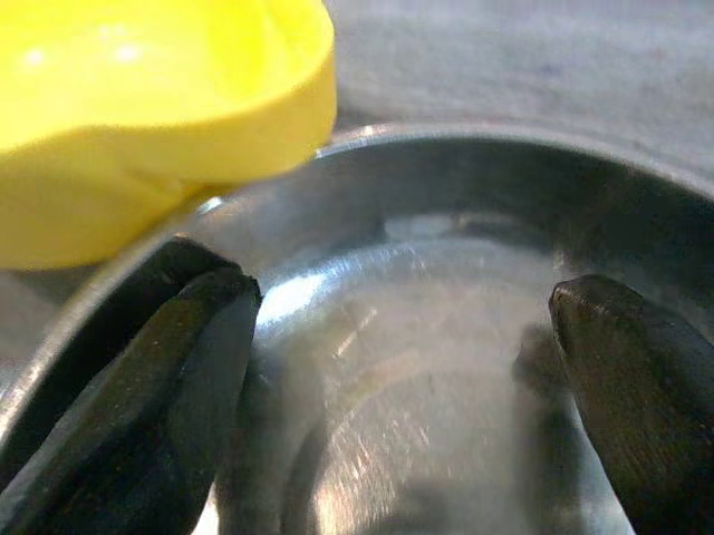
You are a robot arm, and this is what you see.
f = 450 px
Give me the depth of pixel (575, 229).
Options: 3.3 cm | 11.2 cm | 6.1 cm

11.2 cm

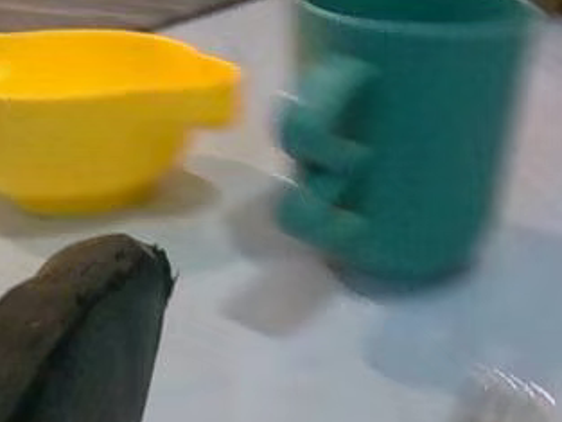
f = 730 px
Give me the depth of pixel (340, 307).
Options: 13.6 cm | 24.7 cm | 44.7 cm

24.7 cm

